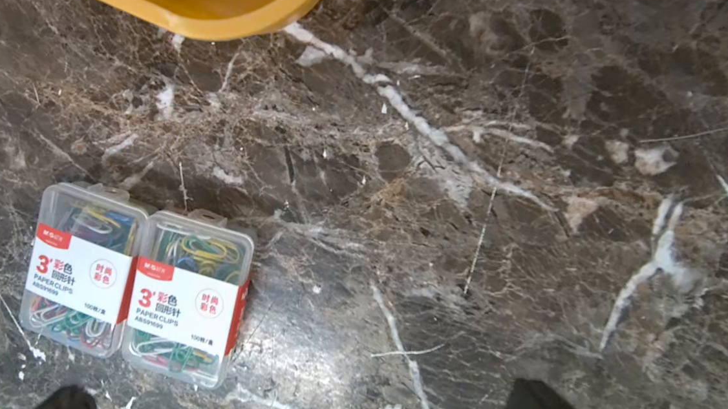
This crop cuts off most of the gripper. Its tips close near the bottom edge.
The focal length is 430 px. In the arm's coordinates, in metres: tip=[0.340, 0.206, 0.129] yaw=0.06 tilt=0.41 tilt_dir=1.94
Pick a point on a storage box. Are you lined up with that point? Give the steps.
Storage box: pixel (287, 8)
Spot straight below the gripper: (334, 252)
Offset right in the picture ≈ -0.012 m
Offset up in the picture ≈ 0.091 m
Picture right, in the arm's axes = (cos(yaw), sin(yaw)) = (cos(0.06), sin(0.06)) = (0.998, 0.060)
Picture up, in the arm's axes = (-sin(yaw), cos(yaw)) = (-0.060, 0.998)
Move = offset right × picture right + offset up × picture up = -0.012 × (0.998, 0.060) + 0.091 × (-0.060, 0.998) = (-0.017, 0.090) m
New position = tip + move = (0.340, 0.206) + (-0.017, 0.090) = (0.323, 0.296) m
Distance to move = √((-0.017)² + 0.090²) = 0.092 m
Lined up (within 0.02 m)? 0.092 ≥ 0.02, so no
